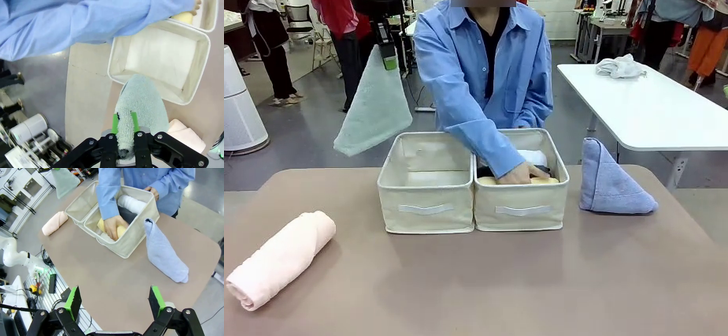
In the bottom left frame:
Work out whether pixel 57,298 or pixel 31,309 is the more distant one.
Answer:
It's pixel 57,298.
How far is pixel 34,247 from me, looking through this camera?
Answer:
Estimated at 2605 mm.
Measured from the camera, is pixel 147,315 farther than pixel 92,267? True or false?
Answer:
false
